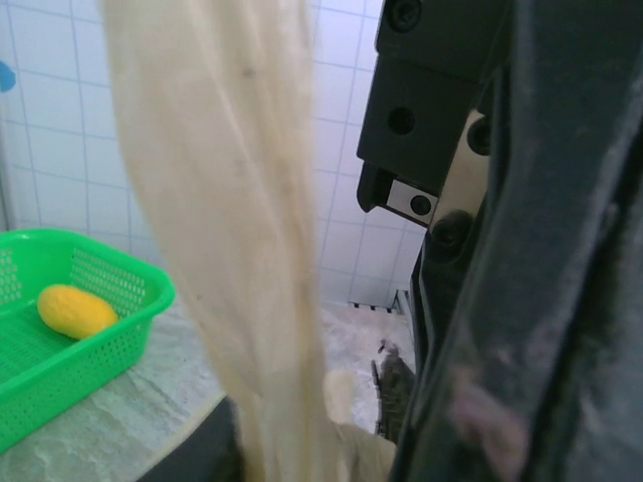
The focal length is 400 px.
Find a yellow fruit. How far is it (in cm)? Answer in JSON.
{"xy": [70, 310], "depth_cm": 45.9}
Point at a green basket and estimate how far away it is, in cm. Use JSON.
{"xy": [50, 371], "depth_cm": 32.3}
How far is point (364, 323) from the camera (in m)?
0.625
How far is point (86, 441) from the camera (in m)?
0.369
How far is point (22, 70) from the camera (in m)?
0.607
